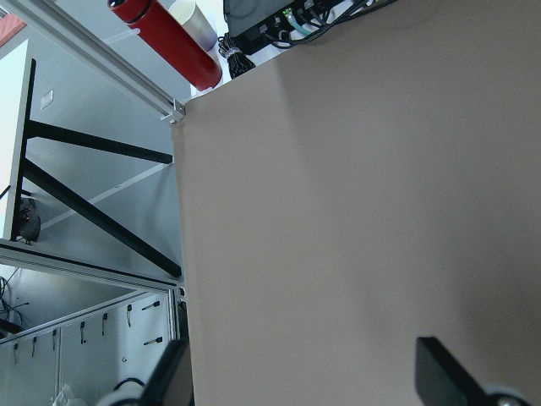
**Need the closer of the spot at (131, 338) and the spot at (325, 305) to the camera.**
the spot at (325, 305)

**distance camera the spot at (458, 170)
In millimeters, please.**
around 445 mm

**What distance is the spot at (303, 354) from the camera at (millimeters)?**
around 453 mm

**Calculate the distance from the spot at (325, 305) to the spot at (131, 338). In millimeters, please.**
around 1334 mm

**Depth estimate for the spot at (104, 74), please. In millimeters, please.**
around 548 mm

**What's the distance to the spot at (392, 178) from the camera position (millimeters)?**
around 479 mm

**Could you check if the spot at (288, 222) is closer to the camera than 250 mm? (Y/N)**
N

